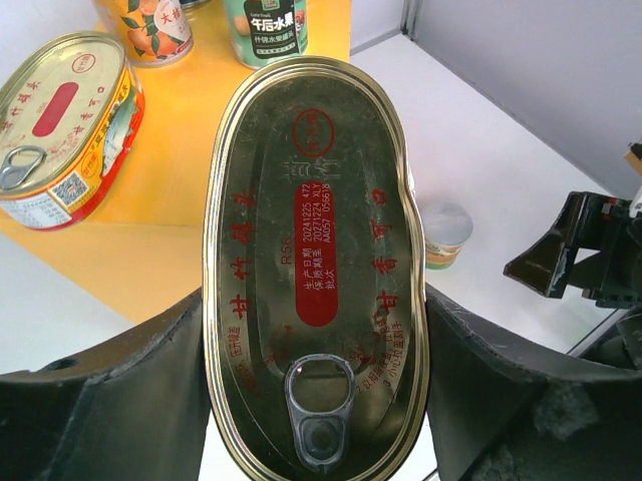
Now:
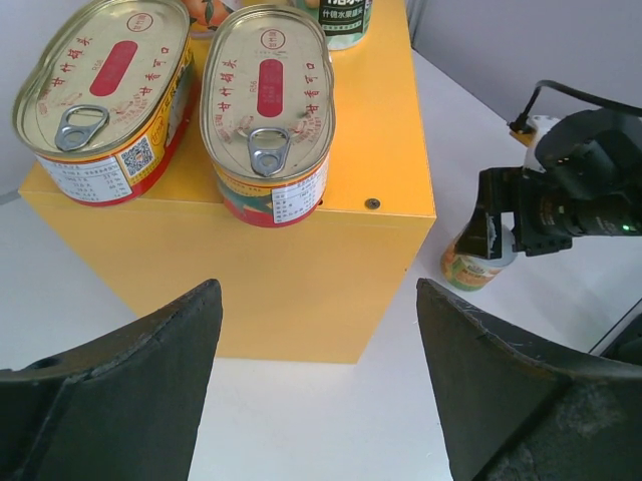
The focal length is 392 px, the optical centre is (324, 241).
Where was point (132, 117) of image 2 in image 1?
[63, 155]
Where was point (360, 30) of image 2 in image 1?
[296, 51]
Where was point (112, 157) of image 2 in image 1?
[44, 193]
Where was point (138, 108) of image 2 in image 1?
[70, 147]
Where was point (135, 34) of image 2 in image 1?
[78, 75]
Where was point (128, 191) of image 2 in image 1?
[68, 218]
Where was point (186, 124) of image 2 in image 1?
[126, 153]
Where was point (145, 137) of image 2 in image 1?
[75, 172]
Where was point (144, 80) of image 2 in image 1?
[79, 120]
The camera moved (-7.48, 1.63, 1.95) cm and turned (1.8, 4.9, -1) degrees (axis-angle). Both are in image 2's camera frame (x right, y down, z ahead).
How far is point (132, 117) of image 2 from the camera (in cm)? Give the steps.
In image 1: (63, 155)
Lens distortion: small
Corrected for the turn = (63, 155) rotated by (-1.8, -4.9, 1) degrees = (15, 158)
Disparity in x = 15 − 132 = -117 px
Pixels from centre = 15 − 324 = -309 px
Depth = (focal length × move right − pixels from centre × move ahead) / disparity = (392 × (-7.48) − (-309) × 1.95) / (-117) = (-2932.16 − (-602.55)) / (-117) = -2329.61 / (-117) = 19.9 cm
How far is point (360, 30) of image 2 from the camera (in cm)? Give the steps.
In image 1: (296, 51)
Lens distortion: small
Corrected for the turn = (296, 51) rotated by (-1.8, -4.9, 1) degrees = (266, 64)
Disparity in x = 266 − 360 = -94 px
Pixels from centre = 266 − 324 = -58 px
Depth = (focal length × move right − pixels from centre × move ahead) / disparity = (392 × (-7.48) − (-58) × 1.95) / (-94) = (-2932.16 − (-113.1)) / (-94) = -2819.06 / (-94) = 30.0 cm
